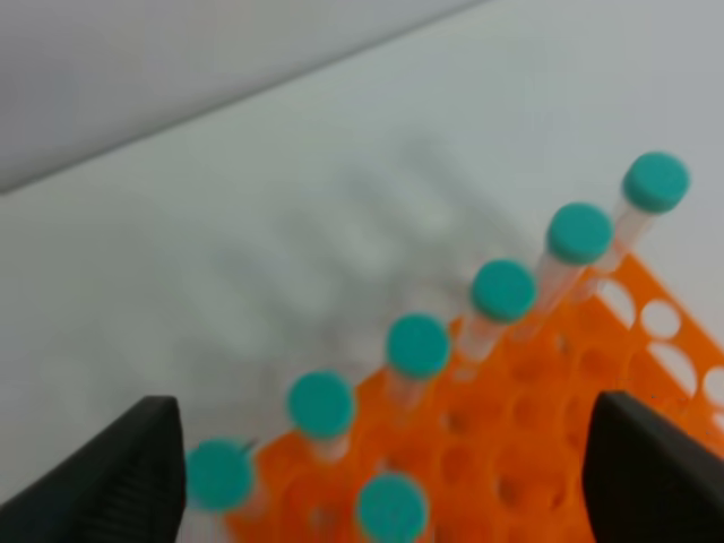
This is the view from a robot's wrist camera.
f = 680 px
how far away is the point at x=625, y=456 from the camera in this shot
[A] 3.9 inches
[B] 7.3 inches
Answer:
A
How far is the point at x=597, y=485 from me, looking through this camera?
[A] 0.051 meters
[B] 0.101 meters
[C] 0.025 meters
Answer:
B
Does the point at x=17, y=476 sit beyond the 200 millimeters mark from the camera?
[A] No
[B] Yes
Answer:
B
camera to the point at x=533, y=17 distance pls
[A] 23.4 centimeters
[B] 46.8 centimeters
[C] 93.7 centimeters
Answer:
B
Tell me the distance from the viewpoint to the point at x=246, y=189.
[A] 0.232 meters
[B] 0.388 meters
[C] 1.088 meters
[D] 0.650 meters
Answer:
B
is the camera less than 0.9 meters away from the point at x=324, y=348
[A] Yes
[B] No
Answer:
A
